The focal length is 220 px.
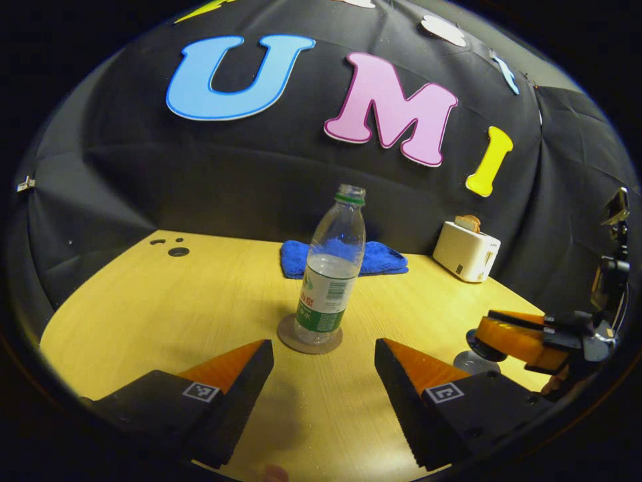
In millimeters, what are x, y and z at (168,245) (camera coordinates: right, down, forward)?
(-382, 10, 436)

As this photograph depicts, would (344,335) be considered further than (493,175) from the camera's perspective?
No

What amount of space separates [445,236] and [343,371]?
601 mm

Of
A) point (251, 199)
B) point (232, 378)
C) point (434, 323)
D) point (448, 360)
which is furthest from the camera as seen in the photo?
point (251, 199)

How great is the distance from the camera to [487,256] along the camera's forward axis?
50.5cm

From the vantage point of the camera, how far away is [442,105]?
1.355 feet

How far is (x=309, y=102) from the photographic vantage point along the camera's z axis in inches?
15.37

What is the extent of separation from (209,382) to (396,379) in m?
0.103

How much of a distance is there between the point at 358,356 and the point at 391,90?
0.639 m

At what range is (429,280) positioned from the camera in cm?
52.5

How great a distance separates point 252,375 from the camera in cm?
9.7

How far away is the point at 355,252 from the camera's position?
0.719 feet

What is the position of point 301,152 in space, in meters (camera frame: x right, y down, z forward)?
(-0.044, -0.233, 0.458)

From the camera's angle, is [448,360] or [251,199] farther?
[251,199]

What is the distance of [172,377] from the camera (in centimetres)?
6.5

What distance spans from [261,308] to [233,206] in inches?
12.12

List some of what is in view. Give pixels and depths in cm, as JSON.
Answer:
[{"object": "bottle", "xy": [330, 268], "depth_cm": 22.2}, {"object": "coaster", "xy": [311, 348], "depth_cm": 26.4}]

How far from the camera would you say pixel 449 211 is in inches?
24.24
